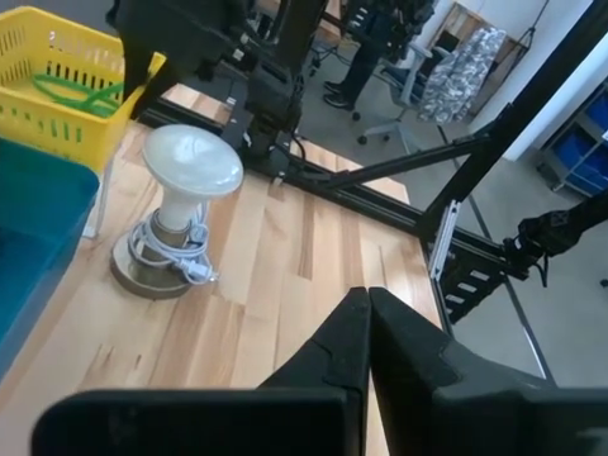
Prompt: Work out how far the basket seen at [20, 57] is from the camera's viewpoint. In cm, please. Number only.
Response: 36.1

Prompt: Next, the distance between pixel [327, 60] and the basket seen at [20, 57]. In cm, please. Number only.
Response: 373.0

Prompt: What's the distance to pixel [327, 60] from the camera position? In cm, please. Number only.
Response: 378.7

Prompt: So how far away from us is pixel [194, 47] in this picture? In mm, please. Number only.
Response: 268

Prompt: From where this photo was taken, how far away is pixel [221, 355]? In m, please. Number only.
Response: 0.452

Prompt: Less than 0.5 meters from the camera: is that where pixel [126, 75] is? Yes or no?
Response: yes

